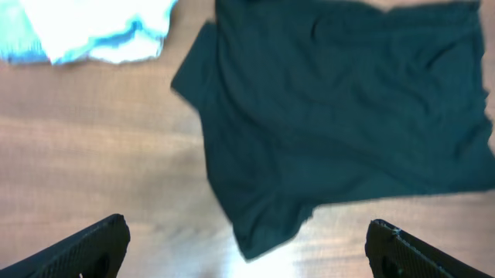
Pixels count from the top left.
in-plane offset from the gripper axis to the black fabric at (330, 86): Right 6.1 inches / down 1.8 inches
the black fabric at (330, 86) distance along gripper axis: 15.8 inches
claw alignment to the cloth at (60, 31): Left 11.0 inches / up 2.2 inches
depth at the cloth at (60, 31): 14.6 inches
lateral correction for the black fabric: Right
